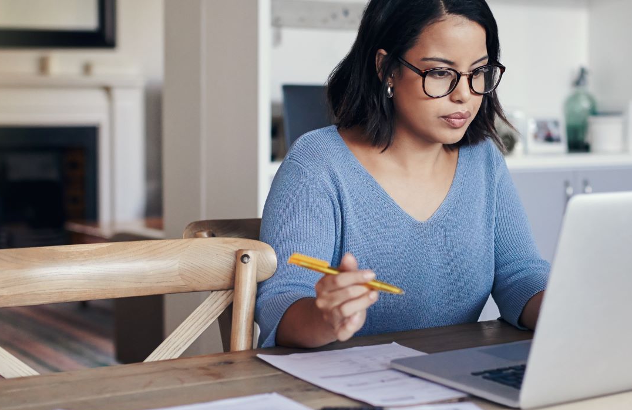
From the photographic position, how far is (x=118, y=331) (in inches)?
140

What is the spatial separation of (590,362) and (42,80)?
5.87 meters

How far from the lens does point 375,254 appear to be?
1.54 metres

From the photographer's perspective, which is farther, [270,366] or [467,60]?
[467,60]

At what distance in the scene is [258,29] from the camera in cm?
266

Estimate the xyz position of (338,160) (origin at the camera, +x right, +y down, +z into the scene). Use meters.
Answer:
(0.03, -0.07, 1.55)

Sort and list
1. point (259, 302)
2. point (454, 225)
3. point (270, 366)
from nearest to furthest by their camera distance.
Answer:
1. point (270, 366)
2. point (259, 302)
3. point (454, 225)

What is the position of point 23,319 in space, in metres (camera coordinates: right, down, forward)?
(-1.51, 0.59, 5.04)

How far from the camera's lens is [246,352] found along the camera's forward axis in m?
1.16

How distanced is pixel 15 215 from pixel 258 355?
5.74 metres

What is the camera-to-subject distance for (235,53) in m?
2.76

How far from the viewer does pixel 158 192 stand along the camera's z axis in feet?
22.9

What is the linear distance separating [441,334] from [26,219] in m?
5.69

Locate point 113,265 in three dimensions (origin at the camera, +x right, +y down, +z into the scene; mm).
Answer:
(-255, 76, 1232)

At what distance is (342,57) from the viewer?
3.33 meters

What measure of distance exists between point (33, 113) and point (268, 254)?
17.8 feet

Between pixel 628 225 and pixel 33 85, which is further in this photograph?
pixel 33 85

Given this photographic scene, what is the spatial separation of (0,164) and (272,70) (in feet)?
12.4

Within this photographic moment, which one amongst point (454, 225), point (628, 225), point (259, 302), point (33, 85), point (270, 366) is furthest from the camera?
point (33, 85)

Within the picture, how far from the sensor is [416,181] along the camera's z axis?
161 cm

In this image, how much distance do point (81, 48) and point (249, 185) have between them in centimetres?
424

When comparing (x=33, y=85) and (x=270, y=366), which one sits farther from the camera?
(x=33, y=85)

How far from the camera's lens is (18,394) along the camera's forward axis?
3.17 ft
